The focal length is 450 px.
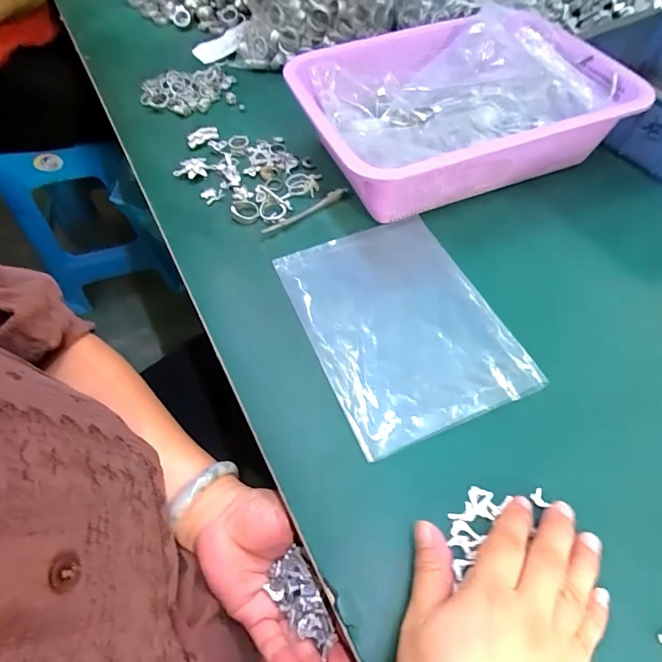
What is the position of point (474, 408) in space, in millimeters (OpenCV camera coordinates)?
(101, 55, 315)

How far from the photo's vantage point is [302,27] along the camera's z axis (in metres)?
0.53

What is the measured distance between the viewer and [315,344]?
1.169 feet

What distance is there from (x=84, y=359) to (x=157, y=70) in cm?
45.4

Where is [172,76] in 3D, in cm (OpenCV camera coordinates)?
(-20.2, -32.5, 57.0)

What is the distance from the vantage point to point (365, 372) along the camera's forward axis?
13.29 inches

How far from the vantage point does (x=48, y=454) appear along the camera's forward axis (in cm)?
19.2

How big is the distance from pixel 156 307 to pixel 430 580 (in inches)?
45.18

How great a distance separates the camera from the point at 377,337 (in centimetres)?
35.7

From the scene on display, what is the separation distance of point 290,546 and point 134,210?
23.05 inches

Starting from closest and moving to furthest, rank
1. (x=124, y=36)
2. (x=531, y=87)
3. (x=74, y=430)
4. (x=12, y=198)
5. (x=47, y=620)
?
(x=47, y=620), (x=74, y=430), (x=531, y=87), (x=124, y=36), (x=12, y=198)

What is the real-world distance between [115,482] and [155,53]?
630 mm

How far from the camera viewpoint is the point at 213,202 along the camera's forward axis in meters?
0.45

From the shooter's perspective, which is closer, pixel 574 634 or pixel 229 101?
pixel 574 634

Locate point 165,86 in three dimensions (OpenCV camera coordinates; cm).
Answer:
(-21.2, -31.3, 57.2)

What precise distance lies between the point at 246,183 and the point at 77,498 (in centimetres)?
35.9

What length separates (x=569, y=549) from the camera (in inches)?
9.80

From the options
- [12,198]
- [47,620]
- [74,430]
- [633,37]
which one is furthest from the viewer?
[12,198]

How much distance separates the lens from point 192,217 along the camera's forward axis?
1.455ft

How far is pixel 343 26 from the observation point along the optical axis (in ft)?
1.75

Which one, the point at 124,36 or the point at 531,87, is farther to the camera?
the point at 124,36

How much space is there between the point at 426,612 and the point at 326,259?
0.28m

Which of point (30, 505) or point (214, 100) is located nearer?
point (30, 505)
